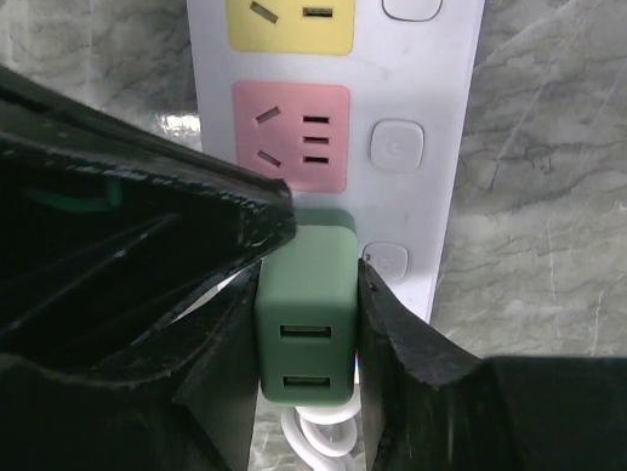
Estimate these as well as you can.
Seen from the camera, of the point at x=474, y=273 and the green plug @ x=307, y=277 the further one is the point at x=474, y=273.
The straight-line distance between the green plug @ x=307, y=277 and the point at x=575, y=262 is 12.3 centimetres.
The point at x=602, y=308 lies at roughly 19.5 centimetres from the camera.
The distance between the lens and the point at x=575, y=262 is 18.5 centimetres.
